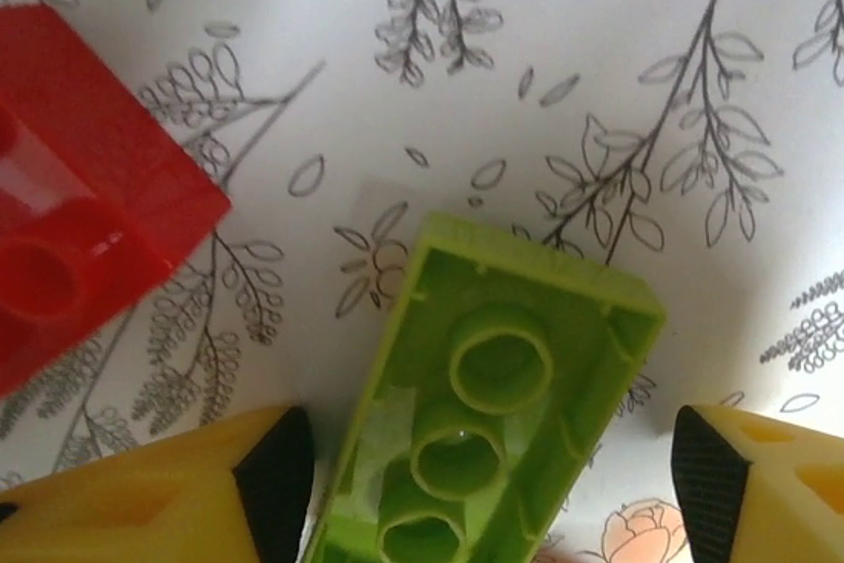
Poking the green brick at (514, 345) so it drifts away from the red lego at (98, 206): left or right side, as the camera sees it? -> left
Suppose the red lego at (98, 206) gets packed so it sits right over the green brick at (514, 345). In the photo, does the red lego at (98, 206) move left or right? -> right
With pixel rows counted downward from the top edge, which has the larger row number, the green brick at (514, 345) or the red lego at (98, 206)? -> the green brick
